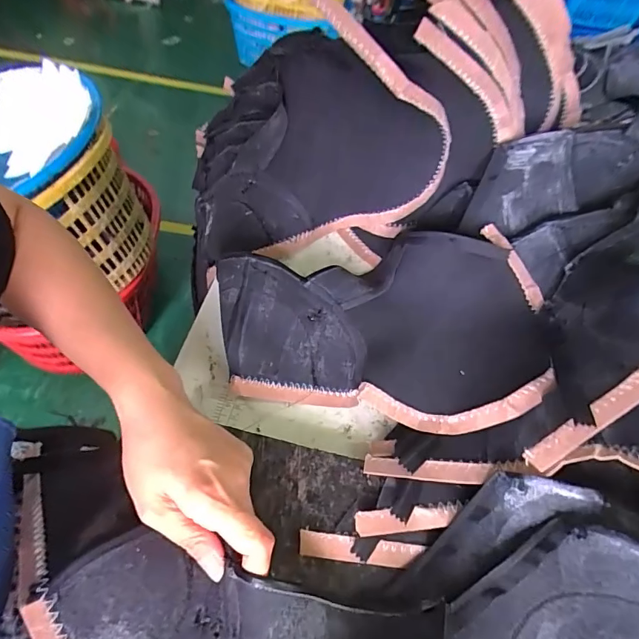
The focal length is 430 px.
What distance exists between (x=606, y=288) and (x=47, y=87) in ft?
4.299

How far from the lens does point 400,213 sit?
49.3cm

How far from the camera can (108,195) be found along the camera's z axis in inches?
37.00

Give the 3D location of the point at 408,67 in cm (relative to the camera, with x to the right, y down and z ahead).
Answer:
(8.5, -23.9, 40.8)

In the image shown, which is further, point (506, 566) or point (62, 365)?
point (62, 365)

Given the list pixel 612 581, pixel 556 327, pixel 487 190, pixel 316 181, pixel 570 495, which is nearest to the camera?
pixel 612 581

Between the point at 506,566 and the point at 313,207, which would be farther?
the point at 313,207

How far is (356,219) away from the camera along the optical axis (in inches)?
20.60

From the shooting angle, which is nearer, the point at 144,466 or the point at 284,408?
the point at 144,466

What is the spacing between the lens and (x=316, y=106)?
472 millimetres

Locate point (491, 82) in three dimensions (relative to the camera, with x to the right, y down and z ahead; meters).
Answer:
(0.157, -0.216, 0.392)

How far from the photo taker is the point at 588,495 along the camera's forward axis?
289 millimetres

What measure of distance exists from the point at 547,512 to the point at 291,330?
0.245 meters

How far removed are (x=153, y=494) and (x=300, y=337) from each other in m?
0.187

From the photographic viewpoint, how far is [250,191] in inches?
19.37

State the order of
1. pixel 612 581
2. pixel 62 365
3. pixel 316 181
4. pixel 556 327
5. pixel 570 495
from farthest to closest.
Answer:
pixel 62 365 → pixel 316 181 → pixel 556 327 → pixel 570 495 → pixel 612 581

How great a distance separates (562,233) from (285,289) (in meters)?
0.273

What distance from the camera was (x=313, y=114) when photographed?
48.7 cm

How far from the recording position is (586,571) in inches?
10.59

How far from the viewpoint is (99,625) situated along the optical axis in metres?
0.263

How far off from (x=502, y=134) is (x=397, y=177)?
0.138m

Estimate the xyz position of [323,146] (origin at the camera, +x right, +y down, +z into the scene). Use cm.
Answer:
(0.5, -21.6, 53.8)

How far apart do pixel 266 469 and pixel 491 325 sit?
0.796ft
